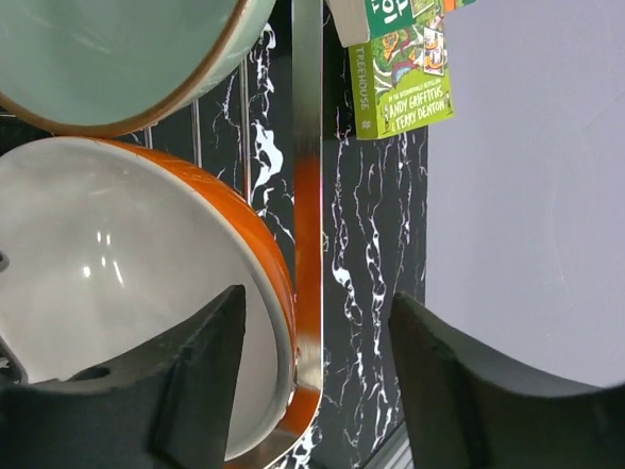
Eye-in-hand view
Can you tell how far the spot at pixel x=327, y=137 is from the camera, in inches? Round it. 13 in
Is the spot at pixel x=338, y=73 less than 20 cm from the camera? no
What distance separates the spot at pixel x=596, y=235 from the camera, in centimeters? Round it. 44 cm
